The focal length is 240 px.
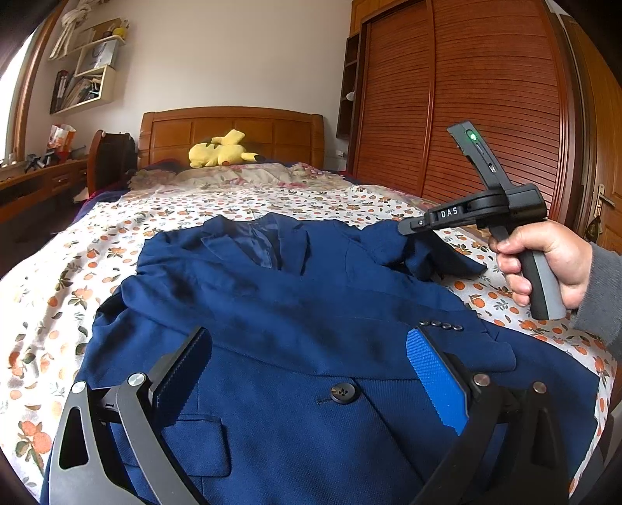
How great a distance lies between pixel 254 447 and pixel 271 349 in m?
0.095

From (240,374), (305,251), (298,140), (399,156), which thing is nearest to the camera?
(240,374)

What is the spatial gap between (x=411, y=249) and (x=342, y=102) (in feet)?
6.661

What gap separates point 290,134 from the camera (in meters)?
1.733

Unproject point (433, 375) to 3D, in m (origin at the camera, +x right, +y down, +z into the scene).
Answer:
(0.051, 0.047, 0.081)

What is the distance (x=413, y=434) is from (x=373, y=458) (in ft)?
0.113

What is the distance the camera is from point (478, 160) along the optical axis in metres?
0.170

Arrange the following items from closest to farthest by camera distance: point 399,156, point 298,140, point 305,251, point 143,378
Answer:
point 143,378
point 305,251
point 399,156
point 298,140

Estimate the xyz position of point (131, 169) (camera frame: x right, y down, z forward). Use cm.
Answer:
(-124.3, -64.9, 123.9)

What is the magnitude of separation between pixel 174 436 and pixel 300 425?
0.091m

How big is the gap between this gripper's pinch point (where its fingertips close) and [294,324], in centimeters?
10.3

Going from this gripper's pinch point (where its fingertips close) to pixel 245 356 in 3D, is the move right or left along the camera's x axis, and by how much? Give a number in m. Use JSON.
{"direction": "left", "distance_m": 0.056}

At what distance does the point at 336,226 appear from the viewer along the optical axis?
0.532 m

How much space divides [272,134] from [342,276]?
169.6 centimetres

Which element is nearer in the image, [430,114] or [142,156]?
[430,114]

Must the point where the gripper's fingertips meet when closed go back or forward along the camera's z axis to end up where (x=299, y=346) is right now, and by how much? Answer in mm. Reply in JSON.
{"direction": "forward", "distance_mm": 76}

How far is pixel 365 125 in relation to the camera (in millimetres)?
1463

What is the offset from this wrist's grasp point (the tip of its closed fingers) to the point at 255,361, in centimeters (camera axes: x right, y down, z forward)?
(-4.7, 5.1, 6.0)

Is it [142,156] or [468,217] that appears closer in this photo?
[468,217]

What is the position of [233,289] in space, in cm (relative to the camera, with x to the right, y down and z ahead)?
(-9.8, 3.5, 29.4)

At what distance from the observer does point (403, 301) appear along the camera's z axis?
28.8cm

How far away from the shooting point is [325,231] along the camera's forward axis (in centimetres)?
51.5

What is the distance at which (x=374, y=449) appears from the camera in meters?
0.115

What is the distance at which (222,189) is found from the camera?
102.5 cm

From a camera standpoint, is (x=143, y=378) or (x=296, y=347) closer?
(x=143, y=378)

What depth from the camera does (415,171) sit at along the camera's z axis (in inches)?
43.56

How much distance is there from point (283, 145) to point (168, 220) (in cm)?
143.7
